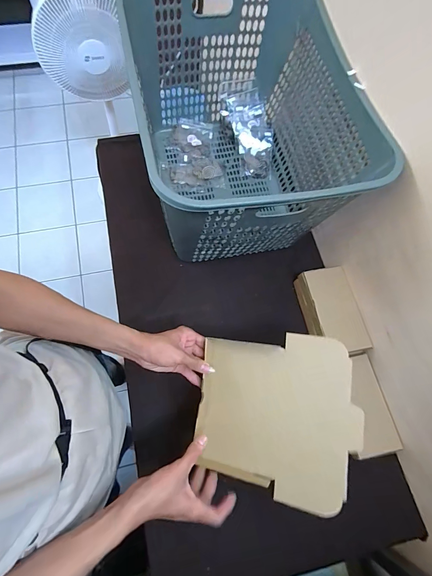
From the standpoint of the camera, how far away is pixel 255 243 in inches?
26.33

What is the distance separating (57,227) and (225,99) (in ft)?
3.95

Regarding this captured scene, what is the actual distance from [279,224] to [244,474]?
43.1 centimetres

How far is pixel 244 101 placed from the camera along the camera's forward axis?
2.855ft

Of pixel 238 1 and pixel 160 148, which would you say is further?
pixel 160 148

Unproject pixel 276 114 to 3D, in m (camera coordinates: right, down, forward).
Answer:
(0.165, -0.486, 0.841)

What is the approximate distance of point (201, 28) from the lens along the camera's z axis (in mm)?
705

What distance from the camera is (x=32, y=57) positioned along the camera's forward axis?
1874mm

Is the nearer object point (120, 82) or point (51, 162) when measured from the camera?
point (120, 82)

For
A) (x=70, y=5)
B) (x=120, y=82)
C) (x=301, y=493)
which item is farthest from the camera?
(x=120, y=82)

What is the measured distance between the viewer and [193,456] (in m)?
0.45

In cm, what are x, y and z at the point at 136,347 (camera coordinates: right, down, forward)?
(-13.2, 9.6, 47.6)

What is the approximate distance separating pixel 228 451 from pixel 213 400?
0.267ft

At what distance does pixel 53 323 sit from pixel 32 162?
1.78 metres

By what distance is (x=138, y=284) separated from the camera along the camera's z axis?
757 mm

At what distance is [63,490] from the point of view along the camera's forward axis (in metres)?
0.37

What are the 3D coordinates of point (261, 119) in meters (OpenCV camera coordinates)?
(0.123, -0.479, 0.850)

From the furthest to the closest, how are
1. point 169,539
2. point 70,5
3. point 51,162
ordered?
point 51,162, point 70,5, point 169,539

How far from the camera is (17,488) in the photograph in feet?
0.92

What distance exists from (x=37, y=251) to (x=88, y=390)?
1.46 meters

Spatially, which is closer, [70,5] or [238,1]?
[238,1]

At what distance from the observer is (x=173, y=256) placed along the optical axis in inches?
29.98

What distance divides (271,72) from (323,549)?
111.0 centimetres
